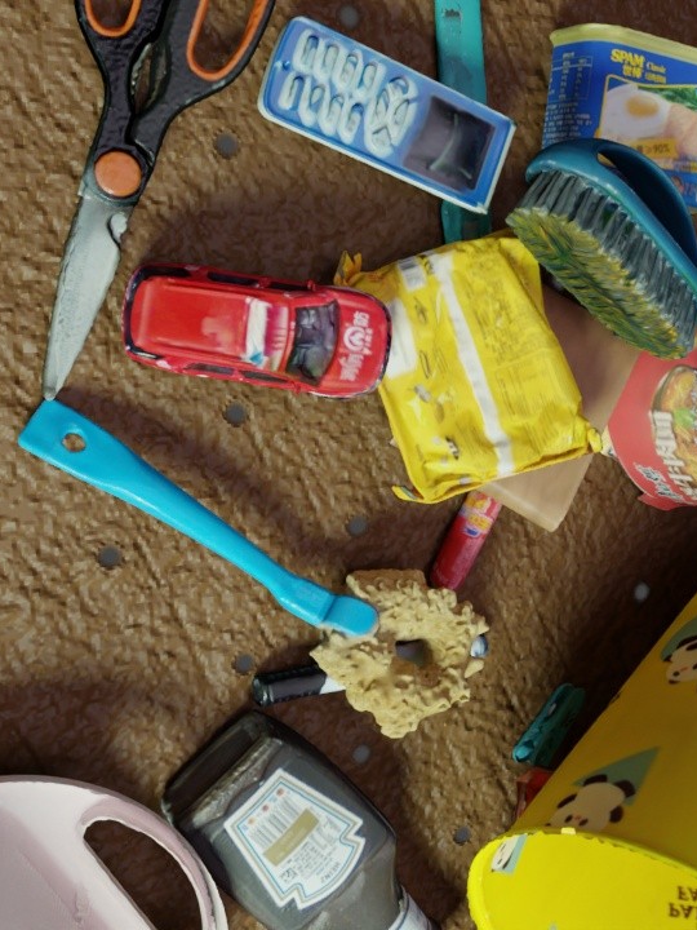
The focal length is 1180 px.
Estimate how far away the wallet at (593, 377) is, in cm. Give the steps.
Edge pixels: (592, 318), (508, 509)
Physical span across the line of sight ≈ 11.0 cm
Span in pixels = sqrt((592 - 508)^2 + (509 - 318)^2) = 209 px
Depth = focal length * physical span / span in pixels = 1180 * 11.0 / 209 = 62.1 cm
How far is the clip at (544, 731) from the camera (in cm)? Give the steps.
Edge pixels: (571, 684), (527, 766)
Physical span across the line of sight ≈ 5.4 cm
Span in pixels = sqrt((571 - 527)^2 + (766 - 684)^2) = 93 px
Depth = focal length * physical span / span in pixels = 1180 * 5.4 / 93 = 68.5 cm
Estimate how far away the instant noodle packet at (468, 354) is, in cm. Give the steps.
Edge pixels: (440, 246), (504, 479)
Physical span across the line of sight ≈ 11.9 cm
Span in pixels = sqrt((504 - 440)^2 + (479 - 246)^2) = 242 px
Depth = focal length * physical span / span in pixels = 1180 * 11.9 / 242 = 58.0 cm
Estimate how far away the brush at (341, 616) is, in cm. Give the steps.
Edge pixels: (51, 400), (445, 711)
Physical span across the line of sight ≈ 23.8 cm
Span in pixels = sqrt((445 - 51)^2 + (711 - 400)^2) = 502 px
Depth = focal length * physical span / span in pixels = 1180 * 23.8 / 502 = 55.9 cm
